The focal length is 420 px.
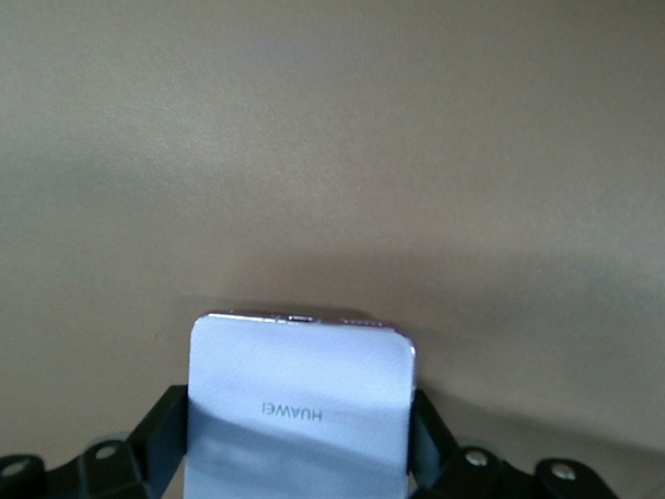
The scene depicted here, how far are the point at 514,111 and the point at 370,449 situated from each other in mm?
120

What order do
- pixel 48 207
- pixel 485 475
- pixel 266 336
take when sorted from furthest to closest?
pixel 48 207 → pixel 266 336 → pixel 485 475

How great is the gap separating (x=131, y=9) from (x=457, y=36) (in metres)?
0.117

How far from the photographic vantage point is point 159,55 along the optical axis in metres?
0.153

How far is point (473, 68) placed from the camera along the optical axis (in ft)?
0.472

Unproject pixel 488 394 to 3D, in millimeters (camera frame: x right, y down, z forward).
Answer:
(56, 52, 152)

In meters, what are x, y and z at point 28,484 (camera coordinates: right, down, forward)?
(-0.071, 0.055, 0.098)

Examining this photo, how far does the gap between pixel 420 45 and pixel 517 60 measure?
0.033 m

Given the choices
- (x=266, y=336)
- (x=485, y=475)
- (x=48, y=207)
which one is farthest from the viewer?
(x=48, y=207)

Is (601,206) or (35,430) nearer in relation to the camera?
(601,206)

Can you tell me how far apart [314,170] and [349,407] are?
0.264 ft

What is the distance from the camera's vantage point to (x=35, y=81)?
15.8 centimetres

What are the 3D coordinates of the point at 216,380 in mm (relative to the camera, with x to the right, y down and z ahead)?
(-37, 42, 136)

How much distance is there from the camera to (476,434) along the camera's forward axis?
0.503 ft

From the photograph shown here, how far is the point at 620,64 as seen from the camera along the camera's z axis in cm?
14.0

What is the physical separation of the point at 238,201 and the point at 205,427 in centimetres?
7.7

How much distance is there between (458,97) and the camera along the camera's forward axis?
145 millimetres

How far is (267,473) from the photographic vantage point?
0.132 metres

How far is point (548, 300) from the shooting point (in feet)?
0.484

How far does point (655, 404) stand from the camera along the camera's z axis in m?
0.147

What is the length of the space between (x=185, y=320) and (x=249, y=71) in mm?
94

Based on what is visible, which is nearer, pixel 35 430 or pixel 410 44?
pixel 410 44
